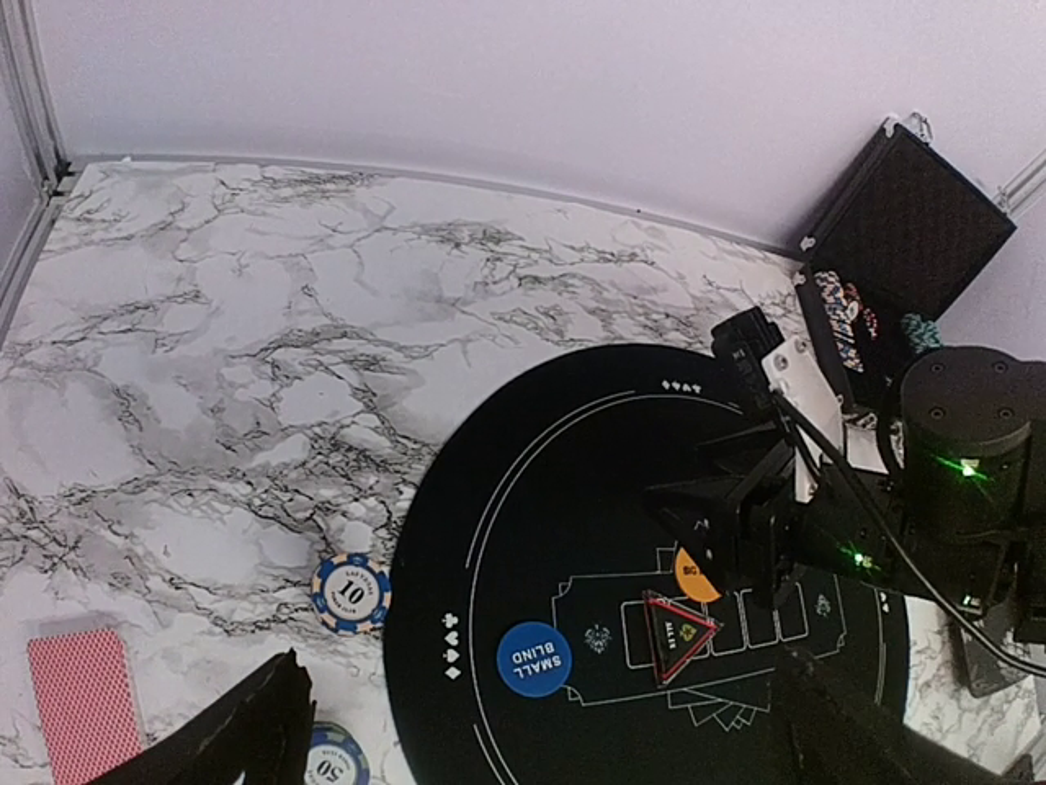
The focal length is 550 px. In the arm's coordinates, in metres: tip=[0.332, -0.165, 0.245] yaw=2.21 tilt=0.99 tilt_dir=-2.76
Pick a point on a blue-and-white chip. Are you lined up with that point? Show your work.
Blue-and-white chip: pixel (350, 584)
Where the gripper would land, going straight down: (399, 685)
Error right in the picture ≈ -0.033 m
Error up in the picture ≈ 0.048 m
Picture right, in the arm's axes = (cos(yaw), sin(yaw)) = (cos(2.21), sin(2.21)) = (-0.597, 0.803)
Picture up, in the arm's axes = (-sin(yaw), cos(yaw)) = (-0.803, -0.597)
Move = error right × picture right + error up × picture up = -0.033 × (-0.597, 0.803) + 0.048 × (-0.803, -0.597) = (-0.019, -0.055) m
Target = tip + move = (0.332, -0.165) + (-0.019, -0.055) = (0.313, -0.220) m
Length of the move = √((-0.019)² + (-0.055)²) = 0.058 m
Lined up (within 0.02 m)? 0.058 ≥ 0.02, so no
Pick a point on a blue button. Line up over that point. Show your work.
Blue button: pixel (535, 658)
Where the gripper would land, going straight down: (399, 685)
Error right in the picture ≈ 0.084 m
Error up in the picture ≈ 0.019 m
Picture right, in the arm's axes = (cos(yaw), sin(yaw)) = (cos(2.21), sin(2.21)) = (-0.597, 0.803)
Picture up, in the arm's axes = (-sin(yaw), cos(yaw)) = (-0.803, -0.597)
Move = error right × picture right + error up × picture up = 0.084 × (-0.597, 0.803) + 0.019 × (-0.803, -0.597) = (-0.065, 0.056) m
Target = tip + move = (0.332, -0.165) + (-0.065, 0.056) = (0.267, -0.109) m
Length of the move = √((-0.065)² + 0.056²) = 0.086 m
Lined up before moving (within 0.02 m)? 0.086 ≥ 0.02, so no
